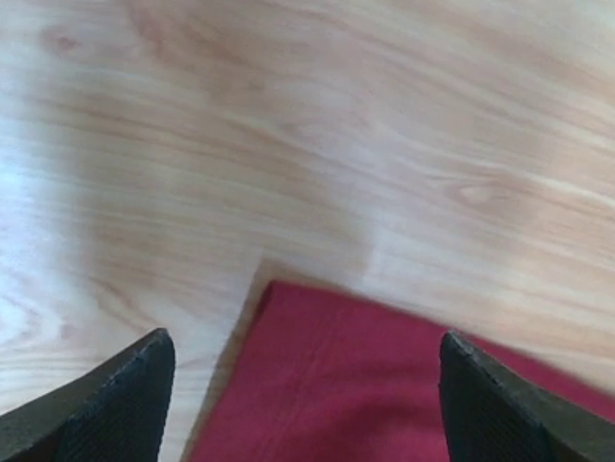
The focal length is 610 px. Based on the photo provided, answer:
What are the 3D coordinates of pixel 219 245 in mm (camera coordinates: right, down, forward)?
(-24, 4, 165)

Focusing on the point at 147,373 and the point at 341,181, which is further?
the point at 341,181

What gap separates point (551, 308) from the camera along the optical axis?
7.77 inches

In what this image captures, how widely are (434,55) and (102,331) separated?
0.115 meters

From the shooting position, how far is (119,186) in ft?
0.504

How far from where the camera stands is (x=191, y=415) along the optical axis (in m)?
0.179

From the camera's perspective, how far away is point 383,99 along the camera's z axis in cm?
16.3

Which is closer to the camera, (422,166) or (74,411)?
(74,411)

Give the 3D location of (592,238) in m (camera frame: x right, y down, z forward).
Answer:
(0.090, 0.002, 0.192)

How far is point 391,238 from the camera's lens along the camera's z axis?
0.577ft

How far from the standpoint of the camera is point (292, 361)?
7.02 inches

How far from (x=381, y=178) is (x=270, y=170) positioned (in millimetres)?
31

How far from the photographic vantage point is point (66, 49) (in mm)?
142

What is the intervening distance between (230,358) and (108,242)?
0.158 feet

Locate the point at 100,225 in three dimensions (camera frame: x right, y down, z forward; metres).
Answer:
(-0.053, -0.001, 0.155)

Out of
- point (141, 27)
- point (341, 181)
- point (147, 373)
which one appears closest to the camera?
point (147, 373)

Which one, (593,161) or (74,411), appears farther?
(593,161)

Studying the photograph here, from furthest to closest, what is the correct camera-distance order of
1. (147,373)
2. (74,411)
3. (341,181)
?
1. (341,181)
2. (147,373)
3. (74,411)

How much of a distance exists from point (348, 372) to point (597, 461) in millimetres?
113

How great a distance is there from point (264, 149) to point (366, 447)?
10.3cm

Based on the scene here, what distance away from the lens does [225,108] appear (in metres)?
0.154

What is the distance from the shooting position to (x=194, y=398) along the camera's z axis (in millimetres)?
177

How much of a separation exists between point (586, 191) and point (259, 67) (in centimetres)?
10.6
